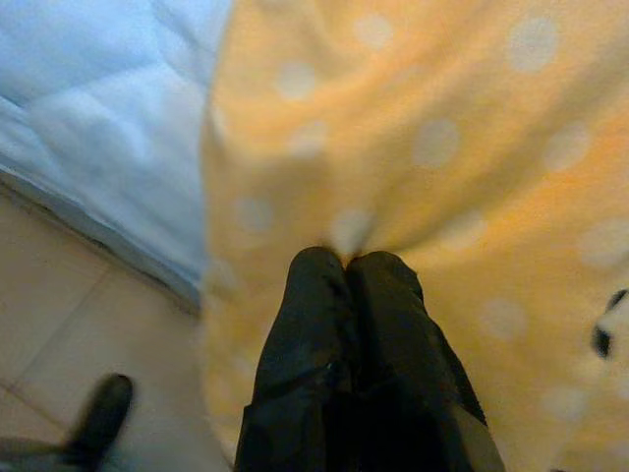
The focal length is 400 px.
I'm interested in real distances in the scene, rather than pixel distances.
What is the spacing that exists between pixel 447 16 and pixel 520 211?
4.6 cm

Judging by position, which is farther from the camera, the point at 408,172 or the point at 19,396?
the point at 19,396

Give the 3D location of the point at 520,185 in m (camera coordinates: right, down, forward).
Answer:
(0.046, -0.011, 0.089)

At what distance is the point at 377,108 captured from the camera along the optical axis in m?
0.088

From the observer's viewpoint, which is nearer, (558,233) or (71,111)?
(558,233)

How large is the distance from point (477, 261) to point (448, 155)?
0.026 m

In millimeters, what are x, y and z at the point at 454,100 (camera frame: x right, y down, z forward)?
(30, -28, 84)

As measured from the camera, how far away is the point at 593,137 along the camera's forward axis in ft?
0.274

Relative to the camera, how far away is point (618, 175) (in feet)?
0.277

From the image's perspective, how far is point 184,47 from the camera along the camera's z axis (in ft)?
0.486

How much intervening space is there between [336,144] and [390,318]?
4.2 centimetres

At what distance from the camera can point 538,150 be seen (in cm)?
8.5

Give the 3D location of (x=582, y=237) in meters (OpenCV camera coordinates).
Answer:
(0.059, 0.001, 0.087)

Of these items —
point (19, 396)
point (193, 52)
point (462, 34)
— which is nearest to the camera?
point (462, 34)

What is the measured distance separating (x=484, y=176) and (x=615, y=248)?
32 mm

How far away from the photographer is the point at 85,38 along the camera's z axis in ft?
0.510

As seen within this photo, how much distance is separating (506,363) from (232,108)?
9.3 centimetres

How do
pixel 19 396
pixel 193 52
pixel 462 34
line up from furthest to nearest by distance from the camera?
pixel 19 396 > pixel 193 52 > pixel 462 34

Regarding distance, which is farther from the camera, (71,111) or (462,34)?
(71,111)

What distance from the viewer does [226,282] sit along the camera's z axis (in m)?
0.120

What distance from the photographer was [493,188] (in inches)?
3.52

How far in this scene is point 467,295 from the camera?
0.096 m

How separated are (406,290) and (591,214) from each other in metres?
0.046
